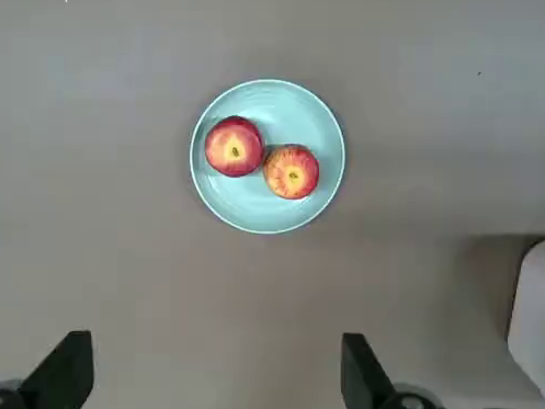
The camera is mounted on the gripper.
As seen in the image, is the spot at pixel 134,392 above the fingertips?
no
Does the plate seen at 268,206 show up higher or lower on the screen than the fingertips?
higher
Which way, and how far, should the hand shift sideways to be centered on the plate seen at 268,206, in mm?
right: 36 millimeters
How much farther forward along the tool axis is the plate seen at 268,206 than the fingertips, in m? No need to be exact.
roughly 0.43 meters
